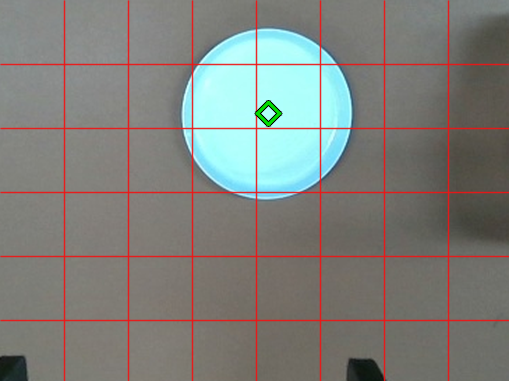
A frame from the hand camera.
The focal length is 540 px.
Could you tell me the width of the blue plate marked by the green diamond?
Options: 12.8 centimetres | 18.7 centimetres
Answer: 18.7 centimetres
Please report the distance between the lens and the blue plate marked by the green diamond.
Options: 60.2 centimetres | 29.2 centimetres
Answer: 60.2 centimetres
